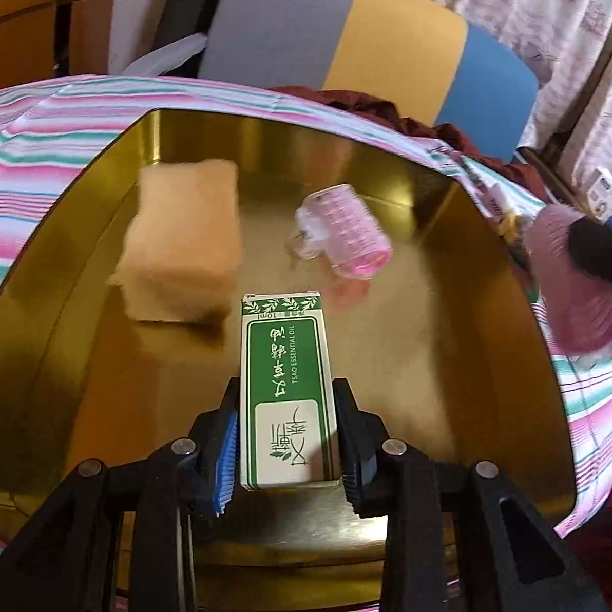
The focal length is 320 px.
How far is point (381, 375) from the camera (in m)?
0.168
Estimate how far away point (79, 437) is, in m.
0.108
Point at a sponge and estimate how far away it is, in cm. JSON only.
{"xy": [182, 256], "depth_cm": 12.9}
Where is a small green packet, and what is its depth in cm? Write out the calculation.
Location: (287, 402)
Edge pixels: (240, 392), (331, 388)
Apparent size = √((331 - 240)² + (392 - 388)²) = 91 px
Actual size ≈ 2.9 cm
Depth = focal length · actual size / apparent size = 320 · 2.9 / 91 = 10.2 cm
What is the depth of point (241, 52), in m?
0.701
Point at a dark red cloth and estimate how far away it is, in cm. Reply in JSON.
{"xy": [381, 112], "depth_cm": 60.3}
